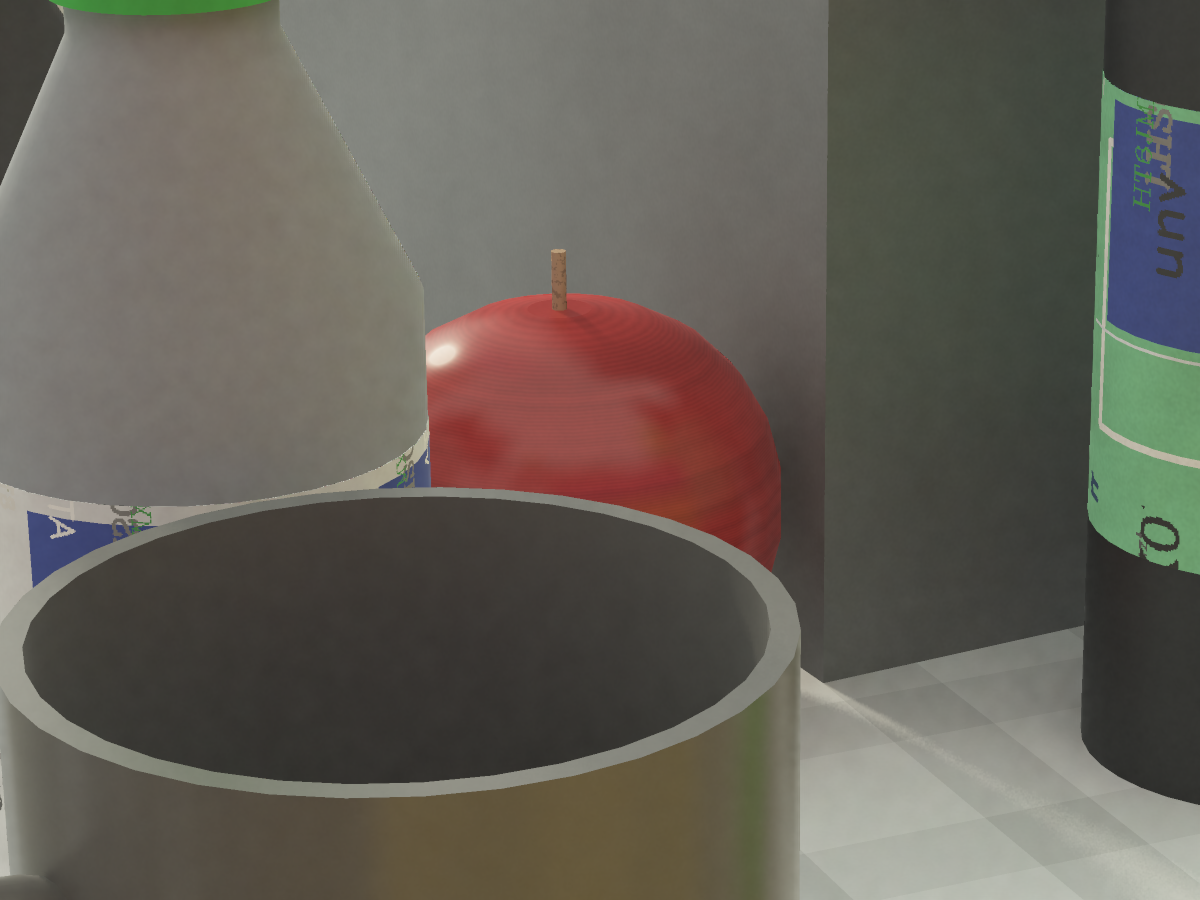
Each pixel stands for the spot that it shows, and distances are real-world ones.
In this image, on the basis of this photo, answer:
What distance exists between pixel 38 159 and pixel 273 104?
0.029 metres

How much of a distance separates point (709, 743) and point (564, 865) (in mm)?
19

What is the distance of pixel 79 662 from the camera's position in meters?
0.367

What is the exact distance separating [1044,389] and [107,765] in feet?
1.056

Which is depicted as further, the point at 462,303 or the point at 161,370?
the point at 462,303

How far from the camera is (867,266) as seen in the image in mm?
590

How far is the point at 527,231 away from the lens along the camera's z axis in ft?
2.275

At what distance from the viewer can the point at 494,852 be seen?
0.316m

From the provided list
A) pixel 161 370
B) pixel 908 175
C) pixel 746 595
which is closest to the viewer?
pixel 746 595

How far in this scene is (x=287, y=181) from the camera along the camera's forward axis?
41.1cm

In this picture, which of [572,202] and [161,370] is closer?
[161,370]

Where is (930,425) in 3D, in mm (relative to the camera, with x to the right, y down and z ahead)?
(58, -4, 606)

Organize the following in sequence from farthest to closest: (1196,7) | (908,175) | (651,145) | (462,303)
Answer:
(462,303) > (651,145) > (908,175) > (1196,7)

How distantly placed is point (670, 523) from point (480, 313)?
21.9 cm

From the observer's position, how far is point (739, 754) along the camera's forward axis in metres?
0.331

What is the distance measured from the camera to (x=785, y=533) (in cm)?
61.5

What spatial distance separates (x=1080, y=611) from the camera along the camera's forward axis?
634 millimetres

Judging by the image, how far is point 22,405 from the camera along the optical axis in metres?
0.411

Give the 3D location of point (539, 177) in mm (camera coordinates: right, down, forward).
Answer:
(-12, -54, 684)

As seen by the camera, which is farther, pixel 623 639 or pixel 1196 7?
pixel 1196 7

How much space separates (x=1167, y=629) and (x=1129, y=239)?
0.064 meters

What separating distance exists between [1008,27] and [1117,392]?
0.072 metres

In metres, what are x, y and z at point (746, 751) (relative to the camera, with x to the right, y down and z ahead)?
(0.014, 0.029, 0.332)
